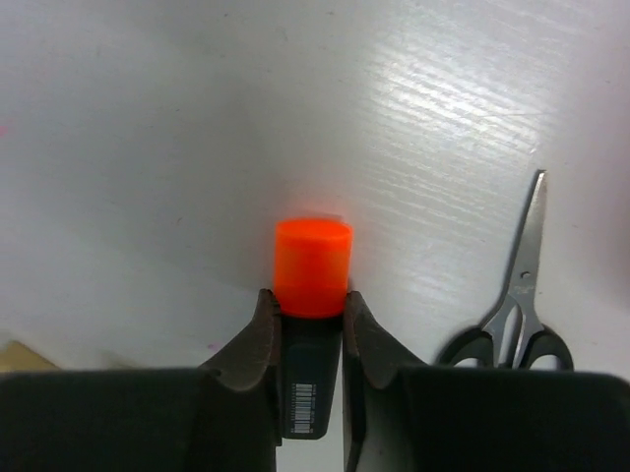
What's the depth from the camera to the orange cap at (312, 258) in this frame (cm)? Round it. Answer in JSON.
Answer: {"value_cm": 13}
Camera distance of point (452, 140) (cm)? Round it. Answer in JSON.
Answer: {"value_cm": 13}
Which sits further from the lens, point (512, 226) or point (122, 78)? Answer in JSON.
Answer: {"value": "point (512, 226)"}
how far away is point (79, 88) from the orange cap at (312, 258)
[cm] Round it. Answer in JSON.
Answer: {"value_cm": 9}
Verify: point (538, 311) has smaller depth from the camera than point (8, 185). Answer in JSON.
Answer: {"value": false}
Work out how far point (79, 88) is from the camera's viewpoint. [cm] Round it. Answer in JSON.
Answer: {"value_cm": 12}
